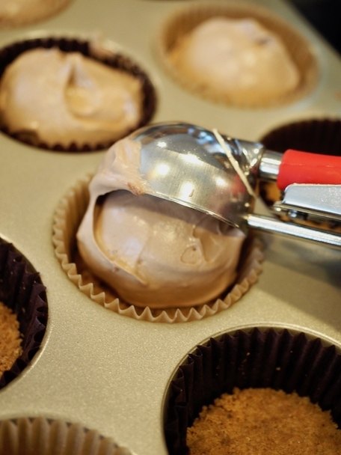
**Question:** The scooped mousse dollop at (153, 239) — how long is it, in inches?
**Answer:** 2.1

